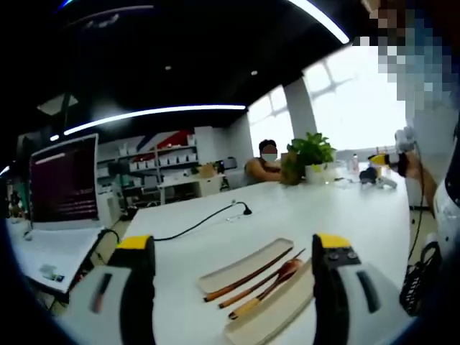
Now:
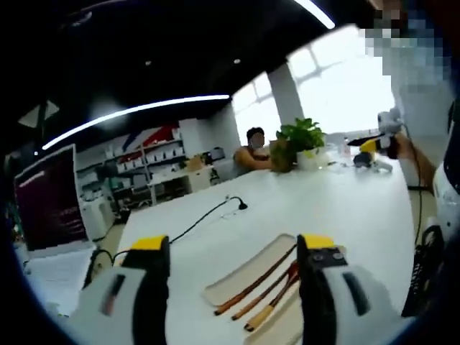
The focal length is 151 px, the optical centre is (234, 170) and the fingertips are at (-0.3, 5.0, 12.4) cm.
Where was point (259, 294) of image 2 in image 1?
[247, 288]
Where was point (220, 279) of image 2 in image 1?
[213, 272]
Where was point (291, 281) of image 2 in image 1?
[280, 279]
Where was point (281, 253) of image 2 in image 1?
[275, 255]
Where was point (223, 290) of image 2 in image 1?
[215, 281]
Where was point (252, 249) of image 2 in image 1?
[249, 249]
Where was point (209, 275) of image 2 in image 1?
[205, 268]
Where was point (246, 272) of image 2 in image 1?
[239, 268]
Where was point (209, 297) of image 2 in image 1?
[202, 286]
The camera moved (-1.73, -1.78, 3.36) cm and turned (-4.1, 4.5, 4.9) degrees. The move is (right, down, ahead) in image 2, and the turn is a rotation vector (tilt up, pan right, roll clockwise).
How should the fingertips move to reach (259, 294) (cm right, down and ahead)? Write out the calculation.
Match in image 1: (247, 288)
Lens distortion: too large to triangulate
Depth by eye ≈ 18.7 cm
Right of the camera ≈ 4.2 cm
Down from the camera ≈ 20.8 cm
Offset = (right, down, depth) - fingertips = (4.2, 20.8, 18.7) - (-0.3, 5.0, 12.4) = (4.5, 15.8, 6.3) cm
Between the fingers? no
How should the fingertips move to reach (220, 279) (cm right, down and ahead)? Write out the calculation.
Match in image 1: (213, 272)
Lens distortion: too large to triangulate
Depth by eye ≈ 23.7 cm
Right of the camera ≈ -2.7 cm
Down from the camera ≈ 21.4 cm
Offset = (right, down, depth) - fingertips = (-2.7, 21.4, 23.7) - (-0.3, 5.0, 12.4) = (-2.4, 16.4, 11.3) cm
Between the fingers? no
